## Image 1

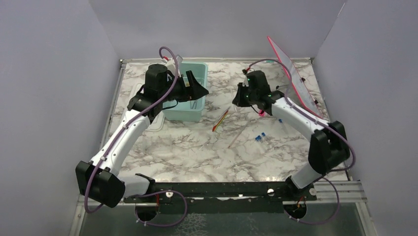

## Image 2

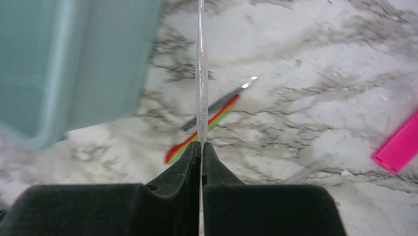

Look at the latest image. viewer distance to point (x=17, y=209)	0.032 m
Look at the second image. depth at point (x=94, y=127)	0.359 m
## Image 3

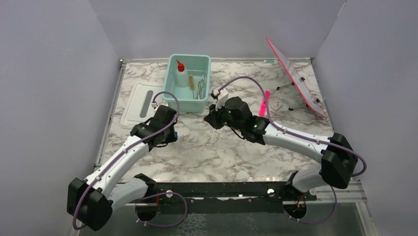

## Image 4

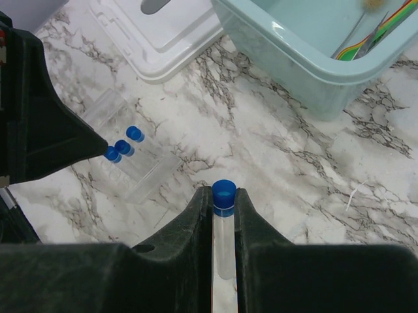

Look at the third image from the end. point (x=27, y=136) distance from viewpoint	0.196 m
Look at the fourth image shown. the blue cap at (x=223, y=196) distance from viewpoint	0.135 m
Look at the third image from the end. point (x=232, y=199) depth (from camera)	0.032 m
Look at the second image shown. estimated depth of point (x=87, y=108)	0.221 m
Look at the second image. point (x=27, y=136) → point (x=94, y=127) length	0.165 m
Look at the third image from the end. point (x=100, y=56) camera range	0.211 m
